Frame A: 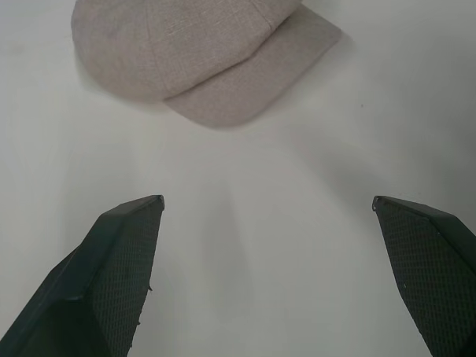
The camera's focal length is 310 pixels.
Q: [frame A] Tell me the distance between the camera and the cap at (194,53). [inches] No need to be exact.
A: 8 inches
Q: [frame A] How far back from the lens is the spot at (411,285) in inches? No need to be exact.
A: 3 inches
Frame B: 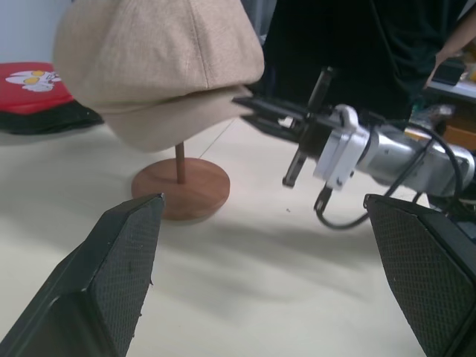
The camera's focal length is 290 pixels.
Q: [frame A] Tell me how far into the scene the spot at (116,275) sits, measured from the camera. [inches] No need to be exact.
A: 3 inches
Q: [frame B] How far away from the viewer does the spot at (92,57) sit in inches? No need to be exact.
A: 9 inches
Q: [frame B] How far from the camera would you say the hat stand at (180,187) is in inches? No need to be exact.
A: 16 inches
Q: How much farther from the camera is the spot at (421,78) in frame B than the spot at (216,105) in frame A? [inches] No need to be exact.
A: 24 inches
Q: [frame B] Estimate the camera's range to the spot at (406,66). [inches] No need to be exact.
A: 32 inches
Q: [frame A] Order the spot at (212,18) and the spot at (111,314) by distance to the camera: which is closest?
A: the spot at (111,314)
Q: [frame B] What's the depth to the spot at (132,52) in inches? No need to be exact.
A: 9 inches
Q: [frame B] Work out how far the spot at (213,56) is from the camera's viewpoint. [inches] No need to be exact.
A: 10 inches
